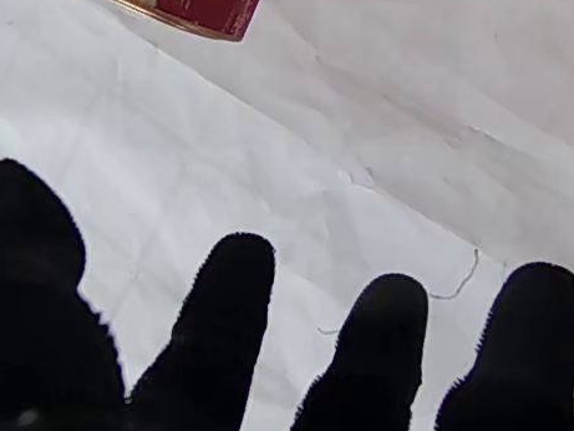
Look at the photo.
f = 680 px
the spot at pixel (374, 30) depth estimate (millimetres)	518
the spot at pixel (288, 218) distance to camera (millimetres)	547
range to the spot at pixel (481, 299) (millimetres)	499
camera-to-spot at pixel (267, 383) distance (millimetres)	559
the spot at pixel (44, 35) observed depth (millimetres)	636
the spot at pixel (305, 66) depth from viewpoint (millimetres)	538
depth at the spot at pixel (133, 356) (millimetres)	605
